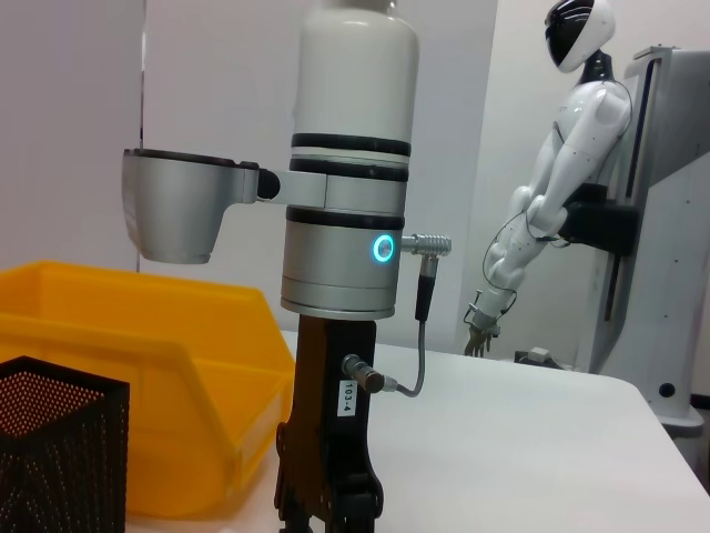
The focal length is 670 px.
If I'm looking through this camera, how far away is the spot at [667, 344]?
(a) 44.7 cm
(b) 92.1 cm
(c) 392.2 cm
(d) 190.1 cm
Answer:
(d)
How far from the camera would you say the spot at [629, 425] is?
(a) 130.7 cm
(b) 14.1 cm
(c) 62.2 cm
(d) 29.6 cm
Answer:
(c)
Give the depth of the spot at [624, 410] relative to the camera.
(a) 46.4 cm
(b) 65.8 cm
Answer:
(b)
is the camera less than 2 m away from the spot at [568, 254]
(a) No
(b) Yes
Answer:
(a)
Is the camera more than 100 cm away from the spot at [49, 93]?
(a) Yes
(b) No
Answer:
(b)
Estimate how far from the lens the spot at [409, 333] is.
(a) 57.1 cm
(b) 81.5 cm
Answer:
(b)
